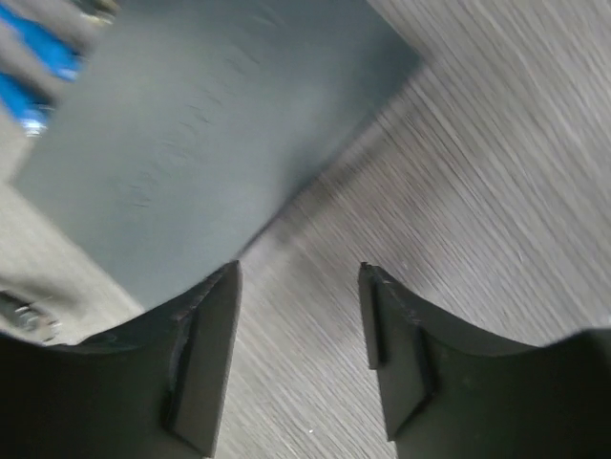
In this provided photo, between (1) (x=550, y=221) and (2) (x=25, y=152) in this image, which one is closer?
(1) (x=550, y=221)

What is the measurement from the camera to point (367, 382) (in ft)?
0.64

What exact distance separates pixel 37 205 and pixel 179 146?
0.256 ft

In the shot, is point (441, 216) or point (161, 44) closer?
point (161, 44)

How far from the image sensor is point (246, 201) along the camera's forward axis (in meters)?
0.15

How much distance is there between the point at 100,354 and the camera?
5.2cm

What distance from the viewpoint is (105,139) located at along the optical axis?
0.16 meters

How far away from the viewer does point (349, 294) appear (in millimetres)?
183

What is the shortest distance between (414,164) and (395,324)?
0.272 ft

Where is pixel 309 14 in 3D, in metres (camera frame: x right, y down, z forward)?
(0.001, -0.075, 0.130)

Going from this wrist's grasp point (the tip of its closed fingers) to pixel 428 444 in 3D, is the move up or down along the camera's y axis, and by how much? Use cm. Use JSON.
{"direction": "down", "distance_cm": 2.8}

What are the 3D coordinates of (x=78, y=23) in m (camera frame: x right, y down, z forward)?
(-0.105, -0.094, 0.170)

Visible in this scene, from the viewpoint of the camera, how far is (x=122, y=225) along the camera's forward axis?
0.17m

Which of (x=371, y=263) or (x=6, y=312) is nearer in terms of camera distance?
(x=371, y=263)

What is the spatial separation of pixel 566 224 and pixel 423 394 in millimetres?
122

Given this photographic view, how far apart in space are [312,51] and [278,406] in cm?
18.1

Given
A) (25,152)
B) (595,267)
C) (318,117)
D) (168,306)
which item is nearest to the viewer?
(168,306)

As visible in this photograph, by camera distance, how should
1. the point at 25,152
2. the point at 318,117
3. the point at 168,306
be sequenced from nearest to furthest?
the point at 168,306
the point at 318,117
the point at 25,152

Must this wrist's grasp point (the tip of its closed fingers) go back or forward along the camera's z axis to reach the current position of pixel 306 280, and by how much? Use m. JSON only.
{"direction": "forward", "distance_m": 0.036}

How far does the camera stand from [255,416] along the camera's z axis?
0.21 metres

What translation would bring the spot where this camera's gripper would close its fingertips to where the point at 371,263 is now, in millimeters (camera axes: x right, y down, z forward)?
(33, -2, 27)

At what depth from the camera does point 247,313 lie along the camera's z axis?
0.643ft

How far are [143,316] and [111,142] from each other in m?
0.10

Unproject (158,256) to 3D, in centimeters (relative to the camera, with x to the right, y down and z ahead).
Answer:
(-6.7, 1.2, 16.7)

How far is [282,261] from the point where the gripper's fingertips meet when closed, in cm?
3.6

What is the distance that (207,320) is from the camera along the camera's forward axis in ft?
0.34
